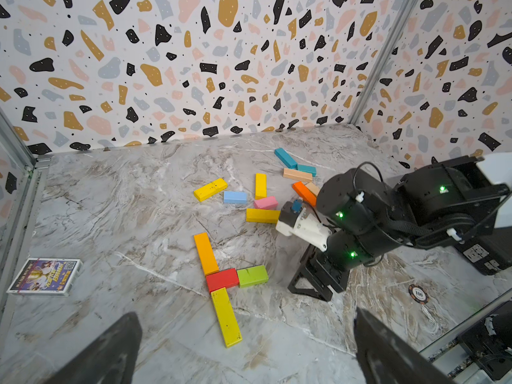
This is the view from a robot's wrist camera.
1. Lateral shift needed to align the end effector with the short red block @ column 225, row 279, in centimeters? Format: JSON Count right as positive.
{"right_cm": -4.0}
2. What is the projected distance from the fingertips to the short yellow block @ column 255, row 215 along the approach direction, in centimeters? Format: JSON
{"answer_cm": 39.4}
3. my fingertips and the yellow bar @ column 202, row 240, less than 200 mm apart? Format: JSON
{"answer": false}
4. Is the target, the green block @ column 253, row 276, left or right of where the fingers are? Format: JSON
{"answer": "right"}
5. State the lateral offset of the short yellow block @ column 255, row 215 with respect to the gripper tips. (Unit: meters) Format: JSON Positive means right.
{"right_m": 0.022}
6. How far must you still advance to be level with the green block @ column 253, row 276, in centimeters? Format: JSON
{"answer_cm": 25.6}
